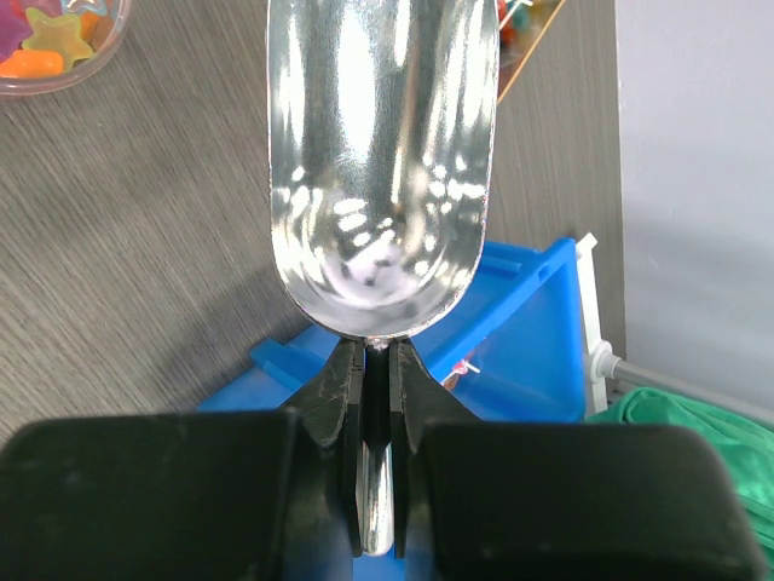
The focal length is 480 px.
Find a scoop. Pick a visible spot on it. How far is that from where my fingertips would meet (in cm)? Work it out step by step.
Where the fingertips would meet: pixel (379, 347), depth: about 14.9 cm
Scoop: pixel (382, 85), depth: about 11.3 cm
Forward = object depth - fingertip depth = 11.3 - 14.9 = -3.6 cm
Right of the fingertips: about 0.1 cm
Down from the fingertips: about -6.7 cm
Distance = sqrt(forward^2 + right^2 + down^2) = sqrt((-3.6)^2 + 0.1^2 + (-6.7)^2) = 7.6 cm
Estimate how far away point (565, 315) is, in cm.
31.0
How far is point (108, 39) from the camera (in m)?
0.175
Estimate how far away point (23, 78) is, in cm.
16.5
